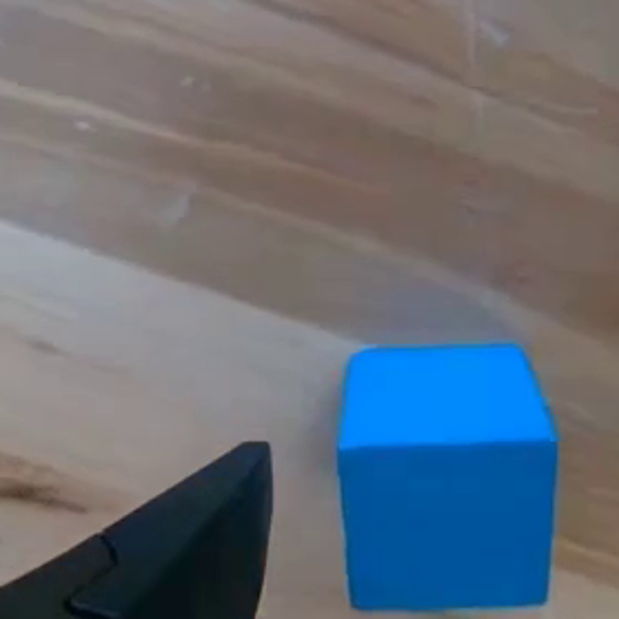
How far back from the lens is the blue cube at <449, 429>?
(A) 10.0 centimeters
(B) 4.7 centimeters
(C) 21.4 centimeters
(A) 10.0 centimeters
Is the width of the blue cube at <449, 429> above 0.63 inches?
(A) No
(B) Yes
(B) Yes
